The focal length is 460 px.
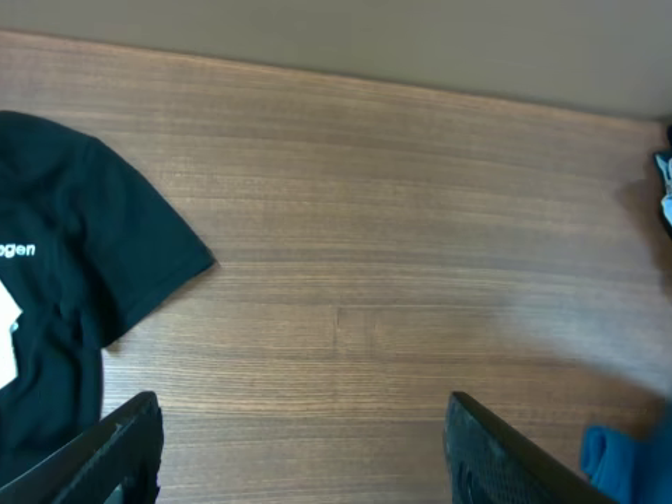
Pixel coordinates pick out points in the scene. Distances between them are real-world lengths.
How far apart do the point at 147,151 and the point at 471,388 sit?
39.6 cm

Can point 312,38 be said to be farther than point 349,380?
Yes

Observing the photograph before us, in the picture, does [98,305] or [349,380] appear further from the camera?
[349,380]

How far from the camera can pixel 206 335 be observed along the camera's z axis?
1.320 ft

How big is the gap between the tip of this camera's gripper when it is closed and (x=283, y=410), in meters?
0.321

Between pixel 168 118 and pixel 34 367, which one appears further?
pixel 168 118

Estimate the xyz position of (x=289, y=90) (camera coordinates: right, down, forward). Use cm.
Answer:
(-5.4, -18.4, 51.6)

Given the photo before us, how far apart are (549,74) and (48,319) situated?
58.9cm

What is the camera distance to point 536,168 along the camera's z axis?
560mm

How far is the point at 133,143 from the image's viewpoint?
44.9cm

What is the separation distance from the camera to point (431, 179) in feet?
1.699

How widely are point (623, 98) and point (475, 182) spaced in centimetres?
24.3

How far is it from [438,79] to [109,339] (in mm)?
461

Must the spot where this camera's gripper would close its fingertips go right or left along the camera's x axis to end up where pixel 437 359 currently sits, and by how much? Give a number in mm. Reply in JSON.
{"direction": "right", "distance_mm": 105}

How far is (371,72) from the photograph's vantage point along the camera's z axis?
54.1cm

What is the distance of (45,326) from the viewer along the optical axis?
0.358 m

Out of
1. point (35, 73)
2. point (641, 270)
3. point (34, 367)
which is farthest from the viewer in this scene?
point (641, 270)

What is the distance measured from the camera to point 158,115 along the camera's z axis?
1.531 feet

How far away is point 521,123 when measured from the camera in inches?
22.80

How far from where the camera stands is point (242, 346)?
40.7 cm

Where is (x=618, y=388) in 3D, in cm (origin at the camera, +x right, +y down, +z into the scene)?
(28.9, 14.1, 48.2)

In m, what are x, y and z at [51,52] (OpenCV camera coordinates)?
(-0.304, -0.213, 0.463)

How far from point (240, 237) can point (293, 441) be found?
194 millimetres

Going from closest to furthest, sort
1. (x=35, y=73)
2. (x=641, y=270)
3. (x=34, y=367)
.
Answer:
(x=34, y=367)
(x=35, y=73)
(x=641, y=270)

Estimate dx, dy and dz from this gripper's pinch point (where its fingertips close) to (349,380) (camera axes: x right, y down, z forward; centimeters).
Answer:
(1.9, 8.4, 32.4)

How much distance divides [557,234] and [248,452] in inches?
16.07

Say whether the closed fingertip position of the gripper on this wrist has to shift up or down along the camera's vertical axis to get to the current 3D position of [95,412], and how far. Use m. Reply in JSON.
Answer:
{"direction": "down", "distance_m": 0.097}
